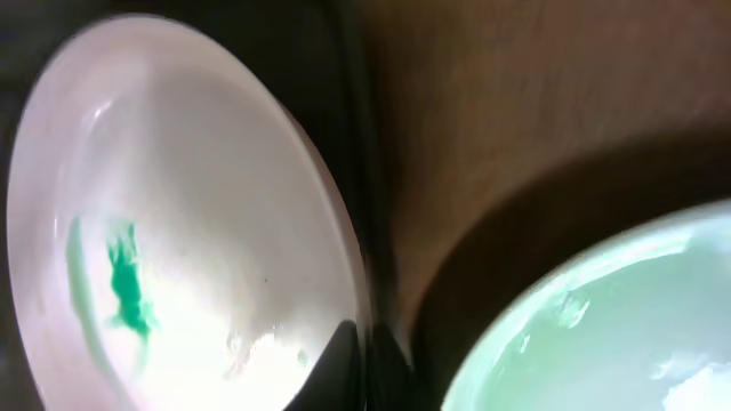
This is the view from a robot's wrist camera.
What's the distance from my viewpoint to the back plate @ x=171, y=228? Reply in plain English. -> From where the picture was taken, the back plate @ x=171, y=228 is about 6 inches away.
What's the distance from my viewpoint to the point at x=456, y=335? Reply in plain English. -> The z-distance from the camera to the point at x=456, y=335 is 5 inches.
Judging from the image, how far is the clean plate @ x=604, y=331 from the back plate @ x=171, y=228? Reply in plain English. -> The Euclidean distance from the clean plate @ x=604, y=331 to the back plate @ x=171, y=228 measures 6 inches.
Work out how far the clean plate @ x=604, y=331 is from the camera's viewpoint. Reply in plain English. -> In this image, the depth of the clean plate @ x=604, y=331 is roughly 5 inches.
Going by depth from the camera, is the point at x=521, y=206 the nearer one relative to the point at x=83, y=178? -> yes
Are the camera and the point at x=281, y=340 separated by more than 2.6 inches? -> yes
